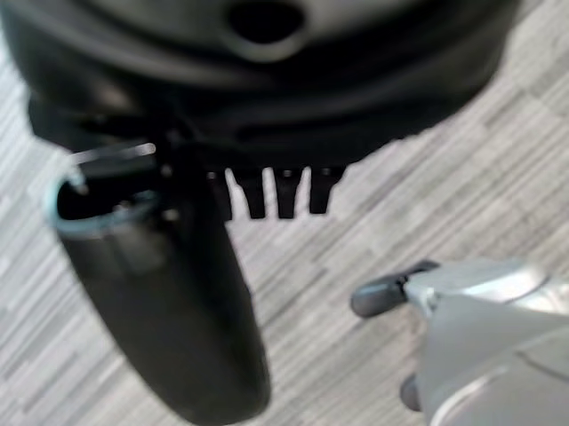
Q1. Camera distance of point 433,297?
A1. Looks like 0.29 meters.

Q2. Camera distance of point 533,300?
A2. Looks like 0.24 meters.

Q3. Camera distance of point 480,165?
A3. Looks like 0.53 meters.

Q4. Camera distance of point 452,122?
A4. Looks like 0.54 meters.

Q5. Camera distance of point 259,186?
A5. Looks like 0.12 meters.

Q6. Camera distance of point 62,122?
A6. Looks like 0.05 meters.

